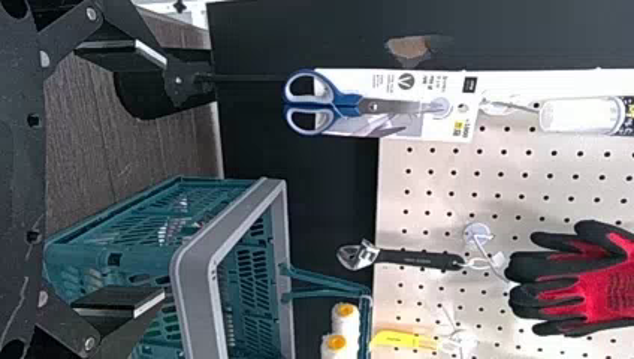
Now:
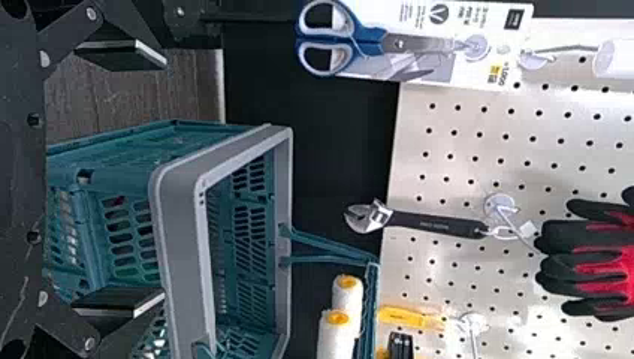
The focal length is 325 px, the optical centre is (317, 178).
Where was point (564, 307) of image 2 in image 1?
[534, 328]
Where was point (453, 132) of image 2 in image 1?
[430, 172]
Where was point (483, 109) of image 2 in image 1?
[455, 151]
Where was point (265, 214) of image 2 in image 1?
[265, 256]
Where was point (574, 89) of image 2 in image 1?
[532, 130]
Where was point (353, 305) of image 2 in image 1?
[351, 331]
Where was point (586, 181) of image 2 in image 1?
[551, 209]
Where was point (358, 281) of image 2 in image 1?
[354, 309]
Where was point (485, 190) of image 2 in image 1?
[462, 221]
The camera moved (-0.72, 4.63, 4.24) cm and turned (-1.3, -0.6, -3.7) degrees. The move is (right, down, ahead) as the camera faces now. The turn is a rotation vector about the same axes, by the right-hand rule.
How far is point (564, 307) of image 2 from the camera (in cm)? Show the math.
Match in image 1: (534, 328)
Lens distortion: small
Corrected for the turn = (534, 328) rotated by (1.3, 0.6, 3.7) degrees = (527, 334)
Parallax in x = 527 - 564 = -37 px
Pixels from centre = 527 - 317 = 210 px
Depth = (focal length * move right - pixels from centre * move ahead) / parallax = (325 * (-0.72) - 210 * 4.24) / (-37) = (-234 - 890.4) / (-37) = -1124.4 / (-37) = 30.4 cm
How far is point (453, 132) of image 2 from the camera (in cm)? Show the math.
Match in image 1: (430, 172)
Lens distortion: small
Corrected for the turn = (430, 172) rotated by (1.3, 0.6, 3.7) degrees = (434, 172)
Parallax in y = 172 - 132 = 40 px
Pixels from centre = 172 - 178 = -6 px
Depth = (focal length * move down - pixels from centre * move ahead) / parallax = (325 * 4.63 - (-6) * 4.24) / 40 = (1504.75 - (-25.44)) / 40 = 1530.19 / 40 = 38.3 cm
